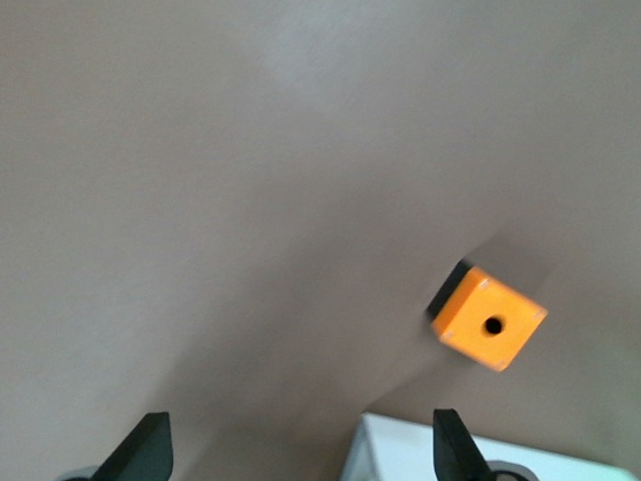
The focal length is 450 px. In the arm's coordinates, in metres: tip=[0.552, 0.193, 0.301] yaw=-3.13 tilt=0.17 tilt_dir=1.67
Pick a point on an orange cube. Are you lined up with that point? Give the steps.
Orange cube: pixel (488, 318)
Going straight down, the gripper lands at: (312, 230)
Error right in the image ≈ 0.173 m
Error up in the image ≈ -0.083 m
Image right, in the arm's axes = (cos(yaw), sin(yaw)) = (cos(-3.13), sin(-3.13)) = (-1.000, -0.012)
Image up, in the arm's axes = (-sin(yaw), cos(yaw)) = (0.012, -1.000)
Move = error right × image right + error up × image up = 0.173 × (-1.000, -0.012) + (-0.083) × (0.012, -1.000) = (-0.174, 0.081) m
Goal = tip + move = (0.552, 0.193) + (-0.174, 0.081) = (0.378, 0.274) m
Length of the move = √((-0.174)² + 0.081²) = 0.192 m
Lined up (within 0.02 m)? 0.192 ≥ 0.02, so no
